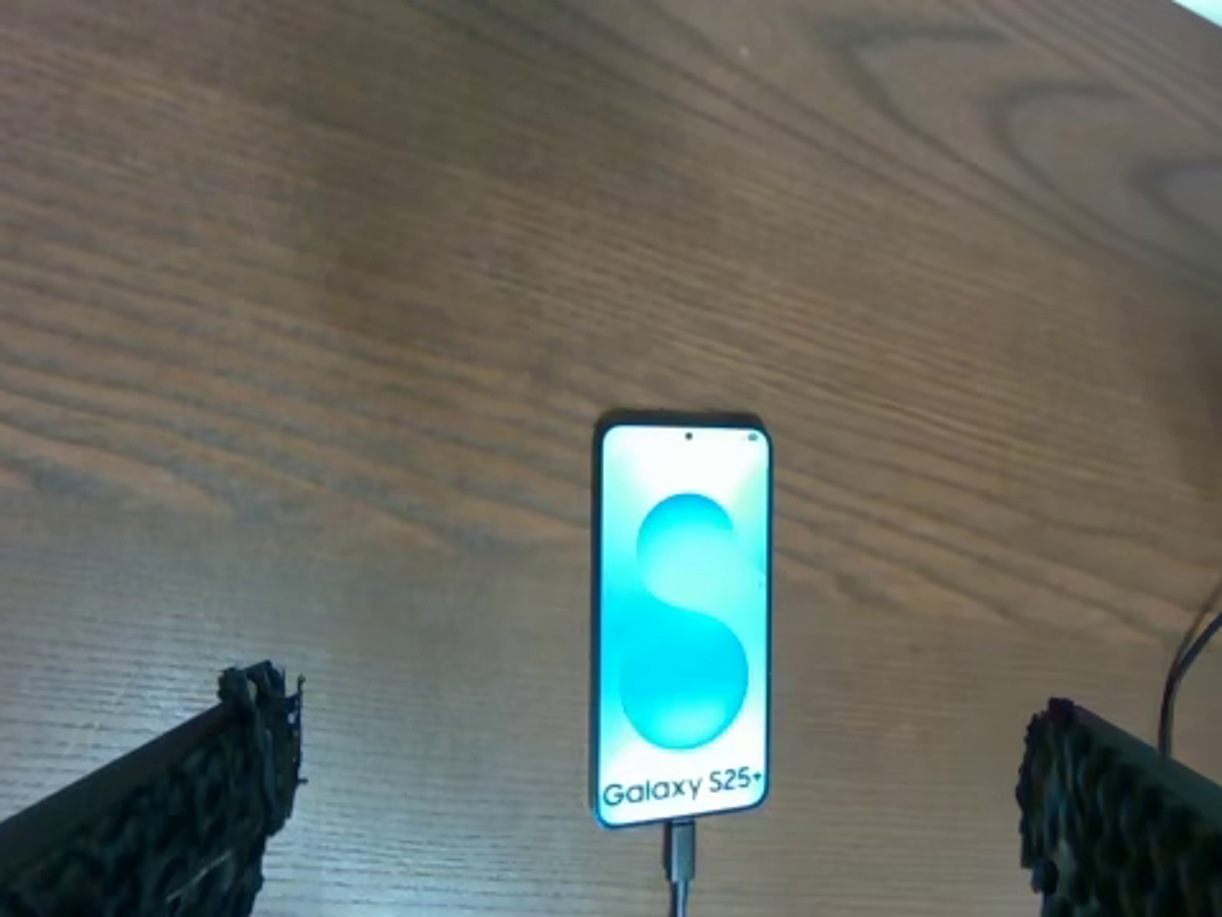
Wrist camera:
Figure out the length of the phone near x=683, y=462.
approximately 6.3 in
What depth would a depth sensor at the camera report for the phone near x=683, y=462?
approximately 13.1 in
